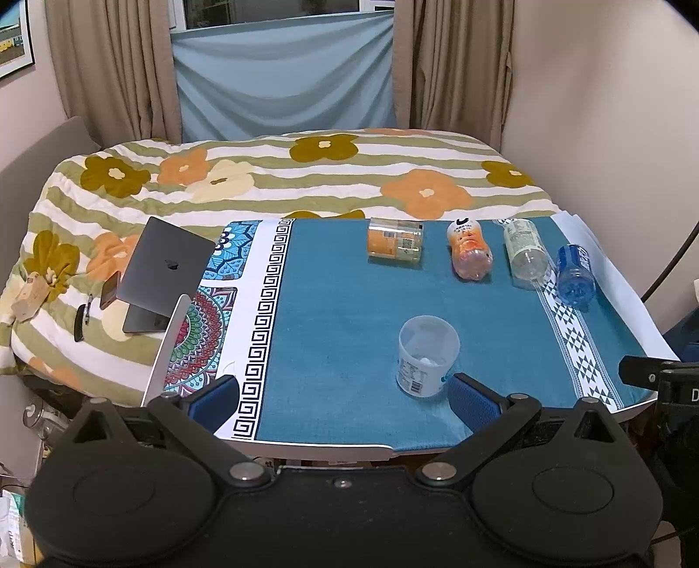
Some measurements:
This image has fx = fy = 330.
- more distant of the orange bottle near (x=470, y=254) / the laptop: the laptop
- width (the orange-labelled jar): 81 millimeters
- estimated 3D distance, the orange-labelled jar near (x=396, y=241) to the blue tablecloth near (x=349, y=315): 129 millimeters
- est. distance the laptop near (x=164, y=275) to the blue bottle near (x=575, y=273): 820 millimeters
